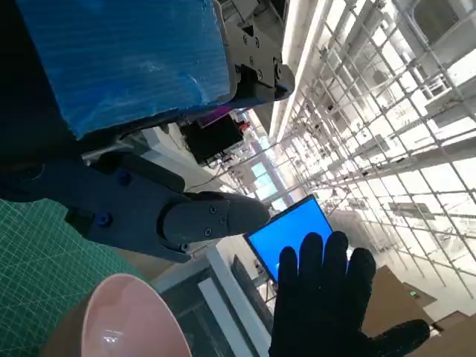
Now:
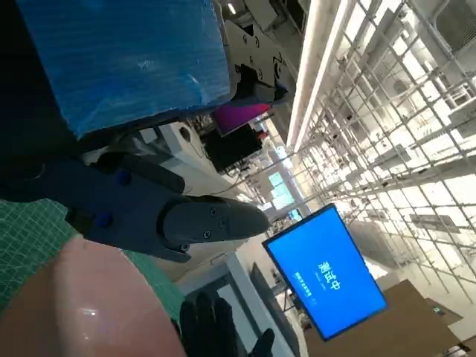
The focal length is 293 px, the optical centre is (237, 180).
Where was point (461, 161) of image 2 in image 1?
[437, 150]
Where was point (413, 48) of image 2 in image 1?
[391, 39]
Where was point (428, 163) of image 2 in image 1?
[406, 152]
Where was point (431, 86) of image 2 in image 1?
[409, 77]
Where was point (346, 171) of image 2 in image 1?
[327, 161]
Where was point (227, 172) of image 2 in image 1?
[208, 164]
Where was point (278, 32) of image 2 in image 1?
[259, 20]
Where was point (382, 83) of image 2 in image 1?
[362, 74]
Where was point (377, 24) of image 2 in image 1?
[357, 14]
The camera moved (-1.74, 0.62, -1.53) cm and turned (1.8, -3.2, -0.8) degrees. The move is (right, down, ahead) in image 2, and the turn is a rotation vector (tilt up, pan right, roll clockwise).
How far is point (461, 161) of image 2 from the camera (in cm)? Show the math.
Match in image 1: (437, 150)
Lens distortion: small
Without the rotation = (437, 150) rotated by (-1.8, 3.2, 0.8) degrees = (462, 161)
Shift in x = 462 - 461 = 1 px, too small to triangulate
Estimated depth ~ 318.4 cm
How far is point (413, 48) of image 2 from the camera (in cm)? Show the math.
Match in image 1: (391, 39)
Lens distortion: small
Without the rotation = (391, 39) rotated by (-1.8, 3.2, 0.8) degrees = (412, 48)
Shift in x = 412 - 413 = -1 px, too small to triangulate
Estimated depth ~ 311.2 cm
